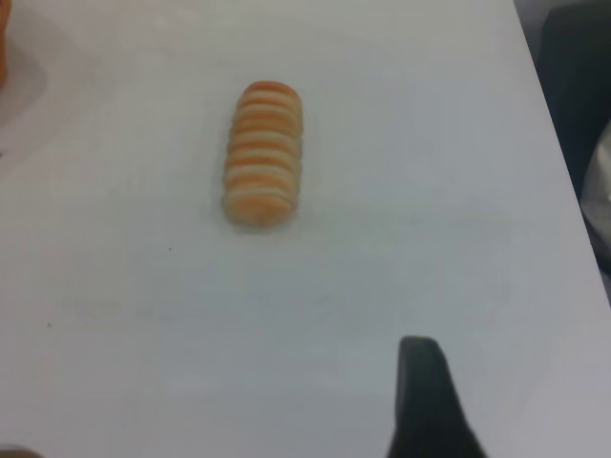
- Pixel x=427, y=386 or pixel x=609, y=390, farther from camera?
- Pixel x=609, y=390 sits farther back.
- Depth of pixel x=196, y=18 from the viewer in centimetres?
- About 61.2 cm.
- Seen from the camera, which is farther off, pixel x=236, y=28 or pixel x=451, y=241?
- Farther: pixel x=236, y=28
- Can you tell if pixel x=224, y=38 is more than 84 cm away from the camera?
- No.
- Find the distance between pixel x=582, y=321 and the camera. Measure in centimetres.
- The camera is 46.6 cm from pixel x=582, y=321.
- Estimate the real-world distance between pixel x=609, y=390 and pixel x=196, y=18. Measure in centimetres.
- Looks like 51.3 cm.
- Tell me the distance between pixel x=582, y=321 and pixel x=224, y=38. Measure in centimetres.
- The distance is about 42.7 cm.
